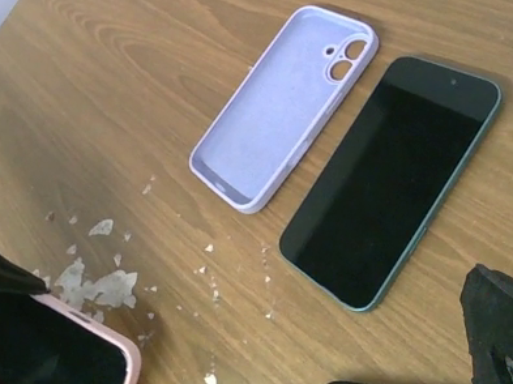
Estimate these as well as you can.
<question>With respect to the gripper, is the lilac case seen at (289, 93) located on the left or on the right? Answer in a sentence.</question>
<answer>From the hand's current position, the lilac case seen at (289, 93) is to the right.</answer>
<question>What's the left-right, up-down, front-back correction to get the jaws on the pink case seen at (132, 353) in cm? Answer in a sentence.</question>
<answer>For the jaws to reach the pink case seen at (132, 353), they need to travel 5.6 cm left, 20.1 cm down and 15.6 cm forward.</answer>
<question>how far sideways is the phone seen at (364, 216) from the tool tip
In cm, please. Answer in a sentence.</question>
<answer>The left-right offset of the phone seen at (364, 216) with respect to the end effector is 8.1 cm right.</answer>
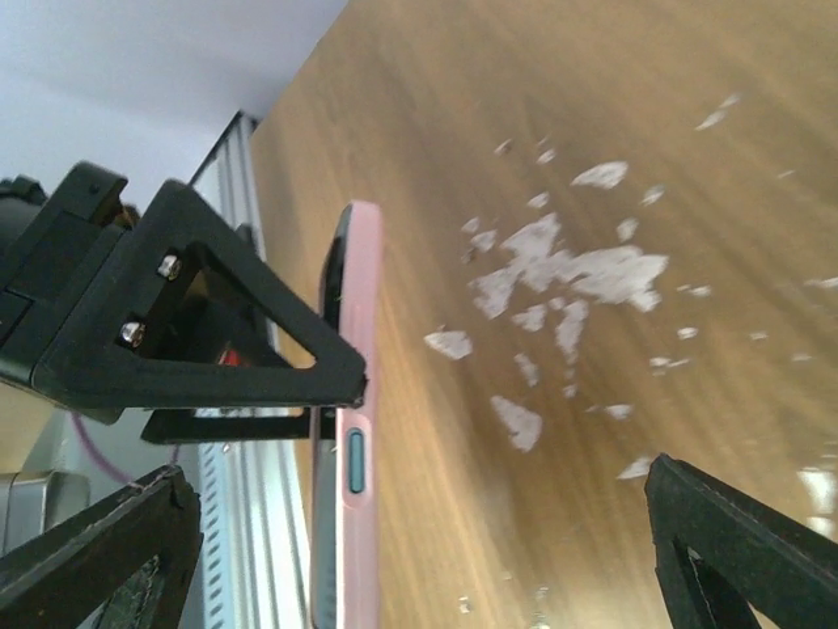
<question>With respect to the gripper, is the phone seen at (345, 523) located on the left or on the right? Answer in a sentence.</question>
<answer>From the hand's current position, the phone seen at (345, 523) is to the left.</answer>
